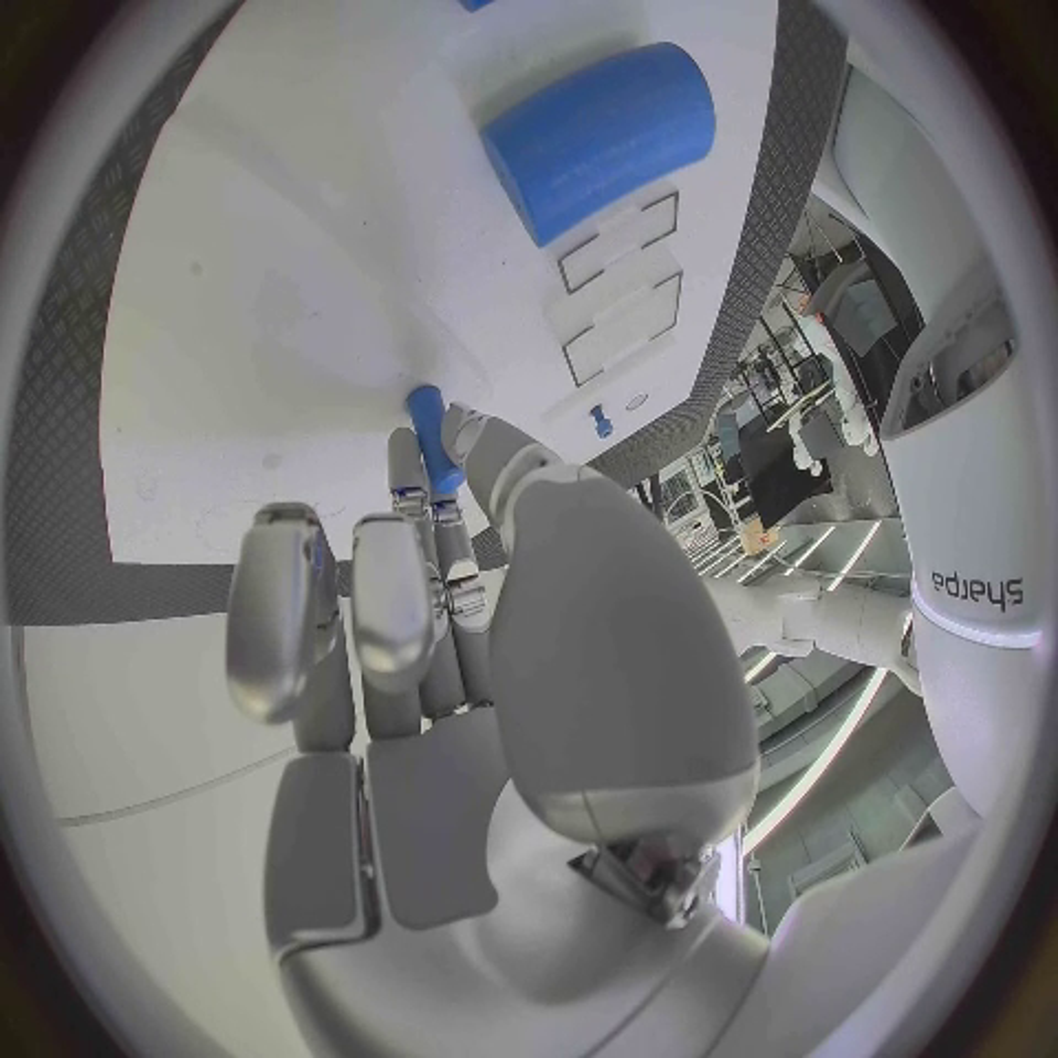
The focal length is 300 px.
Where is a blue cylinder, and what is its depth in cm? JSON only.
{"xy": [424, 406], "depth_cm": 12.6}
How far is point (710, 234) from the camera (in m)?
0.111
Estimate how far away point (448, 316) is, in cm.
11.1
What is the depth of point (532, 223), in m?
0.065
